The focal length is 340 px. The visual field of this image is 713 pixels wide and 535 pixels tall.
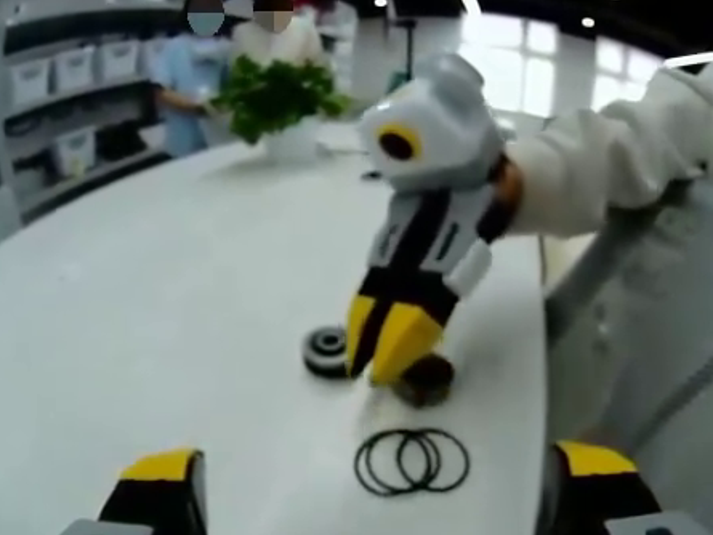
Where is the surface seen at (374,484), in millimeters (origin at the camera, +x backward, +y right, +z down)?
(-162, 9, 120)

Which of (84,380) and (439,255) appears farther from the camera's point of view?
(84,380)

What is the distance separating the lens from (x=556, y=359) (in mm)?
278

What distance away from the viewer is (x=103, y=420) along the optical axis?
0.18 metres

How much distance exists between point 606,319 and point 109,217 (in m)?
0.84

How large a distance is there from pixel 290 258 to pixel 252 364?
6.77 inches

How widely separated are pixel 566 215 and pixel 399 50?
499.8cm

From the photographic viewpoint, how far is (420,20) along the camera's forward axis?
412.5 cm

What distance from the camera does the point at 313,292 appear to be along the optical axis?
1.093ft

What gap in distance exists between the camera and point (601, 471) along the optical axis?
2.56 inches

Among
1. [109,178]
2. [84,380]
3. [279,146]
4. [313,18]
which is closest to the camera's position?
[84,380]

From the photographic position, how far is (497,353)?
25.6 centimetres

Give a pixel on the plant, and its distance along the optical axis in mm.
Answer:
[276,93], 731 mm

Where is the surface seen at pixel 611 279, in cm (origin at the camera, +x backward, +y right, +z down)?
(-25.3, 23.5, 0.6)

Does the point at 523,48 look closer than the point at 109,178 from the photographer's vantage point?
No

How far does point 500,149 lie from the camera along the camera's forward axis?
198 millimetres

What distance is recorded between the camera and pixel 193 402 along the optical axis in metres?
0.21

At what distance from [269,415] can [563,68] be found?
5360 mm
